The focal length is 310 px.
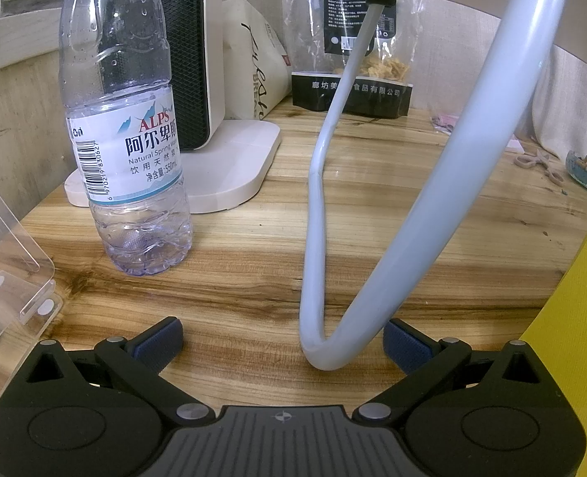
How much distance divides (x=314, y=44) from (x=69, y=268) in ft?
1.760

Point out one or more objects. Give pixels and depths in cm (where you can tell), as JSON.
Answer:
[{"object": "transparent acrylic stand", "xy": [6, 265]}, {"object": "varnished pale wooden desktop", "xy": [372, 225], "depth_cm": 24.2}, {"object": "black label", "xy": [345, 18], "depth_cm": 44.5}]

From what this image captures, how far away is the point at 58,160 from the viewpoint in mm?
309

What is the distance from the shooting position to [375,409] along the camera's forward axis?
0.199 feet

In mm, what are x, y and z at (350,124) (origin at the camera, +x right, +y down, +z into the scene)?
(92, -182, 469)

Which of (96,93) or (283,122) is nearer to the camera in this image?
(96,93)

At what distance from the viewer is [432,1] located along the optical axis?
0.442 meters

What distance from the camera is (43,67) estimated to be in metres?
0.238

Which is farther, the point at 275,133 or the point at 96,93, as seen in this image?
the point at 275,133

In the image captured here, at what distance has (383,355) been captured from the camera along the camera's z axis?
14.9cm

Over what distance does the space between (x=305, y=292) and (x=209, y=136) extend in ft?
0.622

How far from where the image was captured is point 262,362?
144mm

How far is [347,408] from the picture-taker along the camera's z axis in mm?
126

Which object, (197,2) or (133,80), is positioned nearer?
(133,80)

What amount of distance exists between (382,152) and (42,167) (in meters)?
0.433

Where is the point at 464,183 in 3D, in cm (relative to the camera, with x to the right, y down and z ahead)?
(3.9, -1.3, 6.3)

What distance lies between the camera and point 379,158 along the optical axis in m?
0.358

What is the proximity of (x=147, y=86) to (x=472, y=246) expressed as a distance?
0.253 meters
